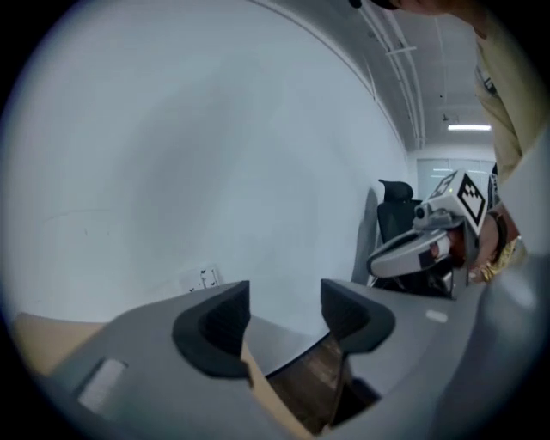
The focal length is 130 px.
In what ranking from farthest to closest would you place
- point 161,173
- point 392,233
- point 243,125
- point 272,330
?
1. point 392,233
2. point 272,330
3. point 243,125
4. point 161,173

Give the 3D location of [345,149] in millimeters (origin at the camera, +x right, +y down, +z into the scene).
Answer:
(358, -366, 595)

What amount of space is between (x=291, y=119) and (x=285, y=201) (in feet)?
0.949

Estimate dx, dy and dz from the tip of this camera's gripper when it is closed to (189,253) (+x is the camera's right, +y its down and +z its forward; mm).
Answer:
(-225, 34, 165)

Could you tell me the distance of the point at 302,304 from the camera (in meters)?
0.523

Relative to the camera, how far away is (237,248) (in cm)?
34.6

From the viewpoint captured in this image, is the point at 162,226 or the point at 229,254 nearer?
the point at 162,226

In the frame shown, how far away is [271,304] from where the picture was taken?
1.411ft

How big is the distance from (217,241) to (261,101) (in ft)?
1.399

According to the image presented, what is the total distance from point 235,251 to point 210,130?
12.66 inches

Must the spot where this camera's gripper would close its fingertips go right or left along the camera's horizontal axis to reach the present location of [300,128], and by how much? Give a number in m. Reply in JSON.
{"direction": "right", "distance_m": 0.072}

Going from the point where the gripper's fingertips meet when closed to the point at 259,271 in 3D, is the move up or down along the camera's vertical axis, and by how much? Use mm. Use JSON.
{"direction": "down", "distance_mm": 114}

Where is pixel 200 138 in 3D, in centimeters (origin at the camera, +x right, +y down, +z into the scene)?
(-18.3, -18.8, 25.2)

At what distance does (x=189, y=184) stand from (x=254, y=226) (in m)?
0.202

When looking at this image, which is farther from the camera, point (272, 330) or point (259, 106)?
point (272, 330)

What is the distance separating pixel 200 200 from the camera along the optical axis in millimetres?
278

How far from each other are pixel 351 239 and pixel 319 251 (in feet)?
0.941

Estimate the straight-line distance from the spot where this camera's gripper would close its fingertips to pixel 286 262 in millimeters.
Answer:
354

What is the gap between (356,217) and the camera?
2.311ft

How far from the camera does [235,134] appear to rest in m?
0.296

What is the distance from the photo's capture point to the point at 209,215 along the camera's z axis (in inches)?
11.57

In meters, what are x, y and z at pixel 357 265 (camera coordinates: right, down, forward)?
(0.550, 0.335, 0.797)

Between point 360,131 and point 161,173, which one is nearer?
point 161,173

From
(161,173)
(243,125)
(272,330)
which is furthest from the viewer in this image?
(272,330)

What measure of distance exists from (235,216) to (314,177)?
33.6cm

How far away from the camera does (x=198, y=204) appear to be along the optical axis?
277 millimetres

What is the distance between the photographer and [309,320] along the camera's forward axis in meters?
0.571
